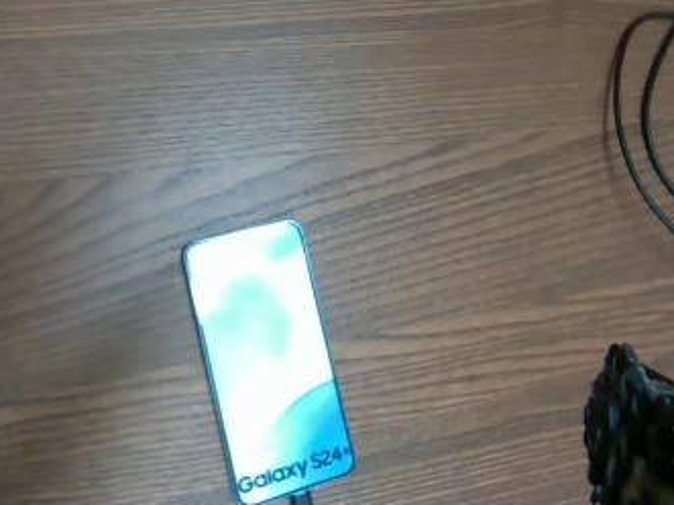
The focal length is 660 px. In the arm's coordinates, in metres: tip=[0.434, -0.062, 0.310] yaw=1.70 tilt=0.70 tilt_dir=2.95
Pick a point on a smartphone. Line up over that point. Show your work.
Smartphone: at (255, 304)
Where the gripper would land: (143, 316)
Gap right in the picture ≈ 0.067 m
Gap up in the picture ≈ 0.007 m
Picture right, in the arm's axes = (cos(yaw), sin(yaw)) = (cos(1.70), sin(1.70)) = (-0.129, 0.992)
Picture up, in the arm's axes = (-sin(yaw), cos(yaw)) = (-0.992, -0.129)
Move = gap right × picture right + gap up × picture up = 0.067 × (-0.129, 0.992) + 0.007 × (-0.992, -0.129) = (-0.016, 0.066) m
New position = tip + move = (0.434, -0.062) + (-0.016, 0.066) = (0.418, 0.004) m
Distance to move = √((-0.016)² + 0.066²) = 0.068 m
Lined up to begin with (within 0.02 m)? 0.068 ≥ 0.02, so no
